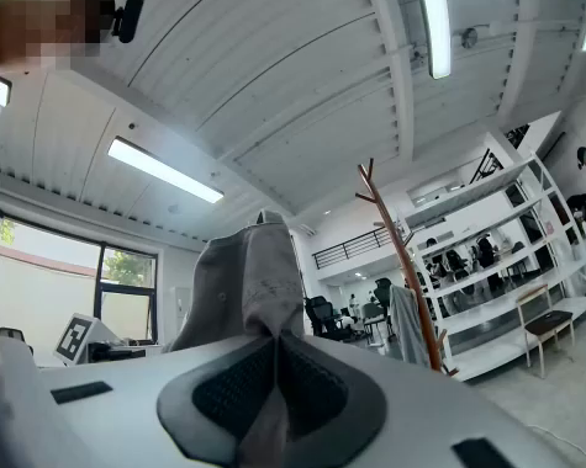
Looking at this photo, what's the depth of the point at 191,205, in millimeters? 2516 millimeters.
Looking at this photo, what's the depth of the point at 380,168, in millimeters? 2679 millimeters.
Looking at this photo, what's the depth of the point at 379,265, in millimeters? 7760 millimeters.
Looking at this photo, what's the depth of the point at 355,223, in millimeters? 7572 millimeters.
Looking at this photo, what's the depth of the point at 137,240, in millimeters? 2464 millimeters.
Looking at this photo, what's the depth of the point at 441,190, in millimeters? 6755 millimeters.
